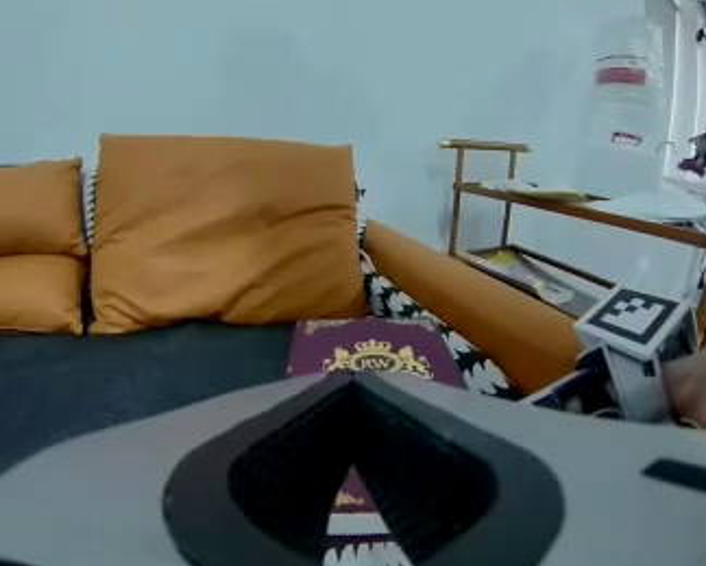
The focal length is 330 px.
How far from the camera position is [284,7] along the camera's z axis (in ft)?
2.025

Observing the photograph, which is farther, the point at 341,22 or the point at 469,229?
the point at 469,229

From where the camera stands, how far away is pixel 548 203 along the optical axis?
2.105 ft

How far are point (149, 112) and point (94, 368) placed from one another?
0.553m

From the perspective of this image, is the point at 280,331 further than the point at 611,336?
Yes

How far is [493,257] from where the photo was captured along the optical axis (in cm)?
97.4

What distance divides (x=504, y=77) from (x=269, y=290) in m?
1.048

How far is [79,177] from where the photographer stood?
1.716 ft

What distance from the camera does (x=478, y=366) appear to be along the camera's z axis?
1.469 feet

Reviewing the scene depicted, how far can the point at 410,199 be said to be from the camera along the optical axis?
3.239ft

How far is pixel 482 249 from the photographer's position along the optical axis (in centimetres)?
104.7

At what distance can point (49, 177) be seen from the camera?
1.556ft

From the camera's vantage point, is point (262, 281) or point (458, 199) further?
point (458, 199)

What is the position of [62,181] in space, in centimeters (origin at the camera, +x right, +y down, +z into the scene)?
(-56.4, -16.7, 49.0)

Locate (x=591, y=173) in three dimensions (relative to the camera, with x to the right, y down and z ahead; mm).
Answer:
(844, -347, 973)

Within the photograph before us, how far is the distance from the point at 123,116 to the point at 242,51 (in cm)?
32.2

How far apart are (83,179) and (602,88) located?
1.574 m
